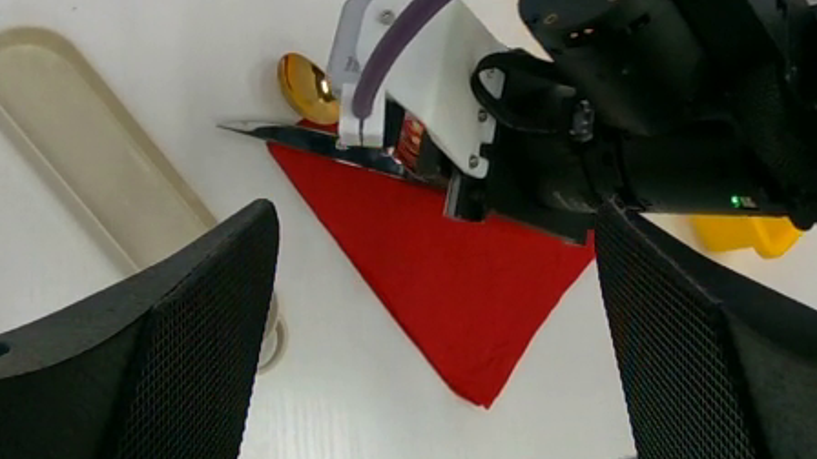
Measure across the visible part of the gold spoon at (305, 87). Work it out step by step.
Physical span ≈ 4.7 cm
Opposite edges: (288, 53), (324, 124)
Span in the image = sqrt((324 - 288)^2 + (124 - 53)^2) = 80 px
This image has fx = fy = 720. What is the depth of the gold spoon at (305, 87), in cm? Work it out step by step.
Distance = focal length * physical span / span in the image = 720 * 4.7 / 80 = 42.3 cm
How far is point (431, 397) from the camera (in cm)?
41.8
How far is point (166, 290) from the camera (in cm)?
9.8
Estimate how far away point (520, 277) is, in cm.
48.3
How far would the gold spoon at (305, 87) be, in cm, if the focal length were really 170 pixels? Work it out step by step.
Distance = focal length * physical span / span in the image = 170 * 4.7 / 80 = 10.0 cm
